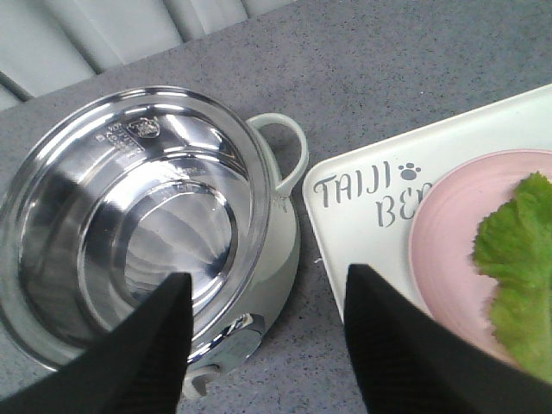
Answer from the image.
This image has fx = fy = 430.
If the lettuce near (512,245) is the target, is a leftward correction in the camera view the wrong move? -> Yes
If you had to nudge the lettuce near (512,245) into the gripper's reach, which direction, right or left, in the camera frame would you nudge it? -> Left
